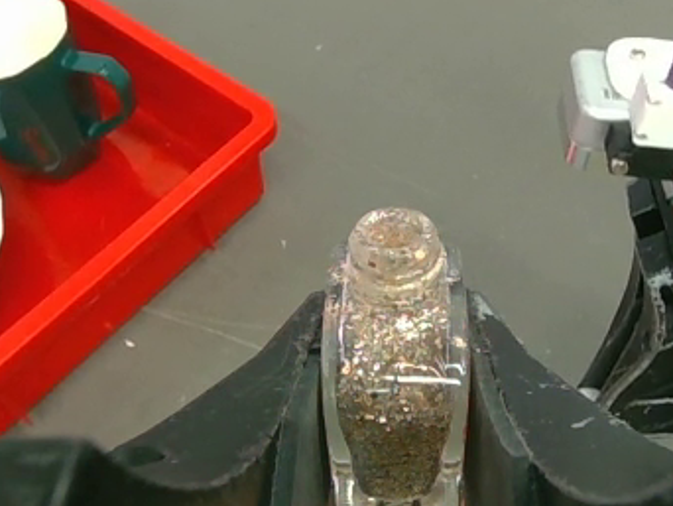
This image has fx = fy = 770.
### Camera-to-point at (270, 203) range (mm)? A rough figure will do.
530 mm

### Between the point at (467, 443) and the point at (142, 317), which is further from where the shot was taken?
the point at (142, 317)

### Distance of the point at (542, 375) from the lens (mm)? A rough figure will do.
102 mm

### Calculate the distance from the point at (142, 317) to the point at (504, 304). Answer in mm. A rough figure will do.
225 mm

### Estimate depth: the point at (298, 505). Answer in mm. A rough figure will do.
86 mm

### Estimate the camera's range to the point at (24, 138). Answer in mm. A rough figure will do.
500 mm

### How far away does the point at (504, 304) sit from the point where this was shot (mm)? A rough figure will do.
474 mm

